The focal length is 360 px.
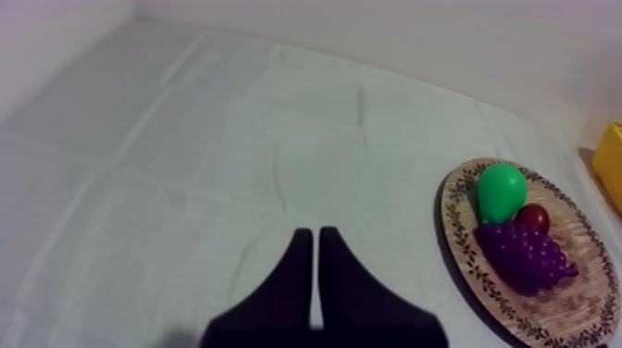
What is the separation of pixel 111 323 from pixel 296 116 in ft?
1.11

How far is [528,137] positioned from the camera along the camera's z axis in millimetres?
598

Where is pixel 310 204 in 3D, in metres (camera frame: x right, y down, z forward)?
(0.000, 0.028, 0.374)

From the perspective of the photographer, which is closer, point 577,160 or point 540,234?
point 540,234

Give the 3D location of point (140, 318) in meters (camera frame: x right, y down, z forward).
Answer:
(-0.140, 0.116, 0.253)

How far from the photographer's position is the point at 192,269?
29.5cm

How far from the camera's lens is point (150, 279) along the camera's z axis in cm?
27.8

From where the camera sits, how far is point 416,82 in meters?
0.63

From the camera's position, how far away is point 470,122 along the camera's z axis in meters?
0.57

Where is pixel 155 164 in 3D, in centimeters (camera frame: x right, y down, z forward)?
(-17.0, -1.4, 36.6)

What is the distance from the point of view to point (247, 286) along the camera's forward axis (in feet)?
0.97

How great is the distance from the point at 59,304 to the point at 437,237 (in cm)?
38.0

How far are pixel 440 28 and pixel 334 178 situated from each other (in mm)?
368

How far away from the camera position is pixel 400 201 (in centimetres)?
40.0

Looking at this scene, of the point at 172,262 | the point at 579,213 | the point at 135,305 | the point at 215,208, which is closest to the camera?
the point at 135,305

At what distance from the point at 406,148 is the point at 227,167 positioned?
0.796ft

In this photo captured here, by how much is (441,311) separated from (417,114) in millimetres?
338

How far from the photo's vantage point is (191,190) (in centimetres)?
35.2

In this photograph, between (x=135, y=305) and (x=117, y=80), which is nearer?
(x=135, y=305)

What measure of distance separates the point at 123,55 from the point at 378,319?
1.935 feet

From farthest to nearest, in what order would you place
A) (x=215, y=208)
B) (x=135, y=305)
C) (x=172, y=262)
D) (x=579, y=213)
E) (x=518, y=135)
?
1. (x=518, y=135)
2. (x=579, y=213)
3. (x=215, y=208)
4. (x=172, y=262)
5. (x=135, y=305)

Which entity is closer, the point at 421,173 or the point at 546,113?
the point at 421,173

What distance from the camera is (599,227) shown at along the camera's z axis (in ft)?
1.50
